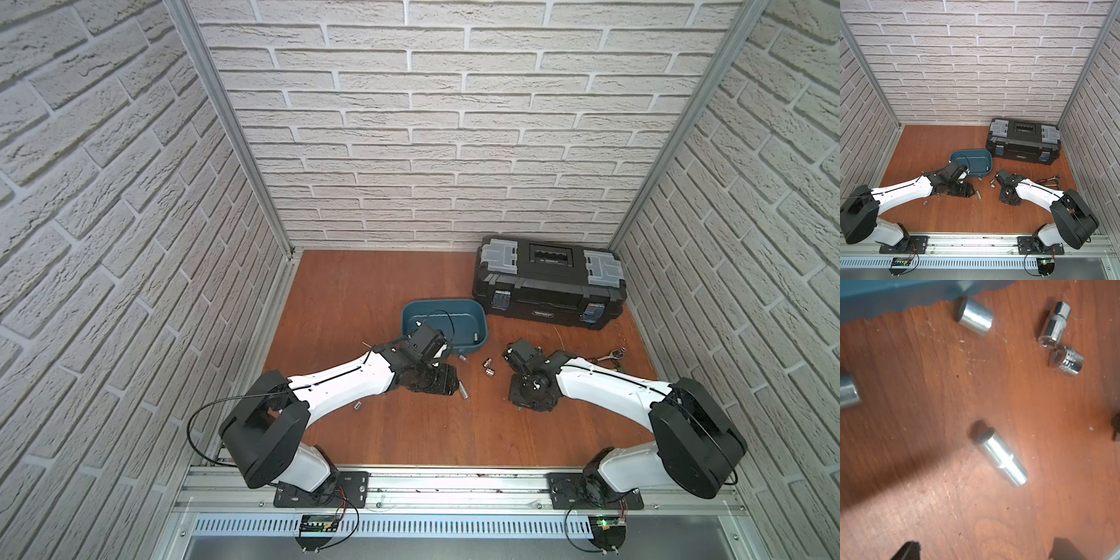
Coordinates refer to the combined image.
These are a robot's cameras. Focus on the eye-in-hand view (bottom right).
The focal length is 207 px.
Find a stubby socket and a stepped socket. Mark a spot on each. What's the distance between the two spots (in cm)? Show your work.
Stubby socket: at (976, 313), depth ~ 13.2 cm
Stepped socket: at (1003, 456), depth ~ 15.3 cm
Difference across the image ~ 9.0 cm
Depth difference = 15.3 - 13.2 = 2.1 cm
Straight-line distance = sqrt(difference across the image**2 + depth difference**2) = sqrt(9.0**2 + 2.1**2) = 9.2 cm
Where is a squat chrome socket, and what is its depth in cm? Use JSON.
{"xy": [1067, 360], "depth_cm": 16.6}
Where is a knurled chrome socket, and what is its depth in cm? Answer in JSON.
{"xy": [1053, 324], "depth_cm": 16.0}
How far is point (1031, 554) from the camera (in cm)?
19.9
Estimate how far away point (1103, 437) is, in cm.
22.4
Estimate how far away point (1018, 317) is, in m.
0.160
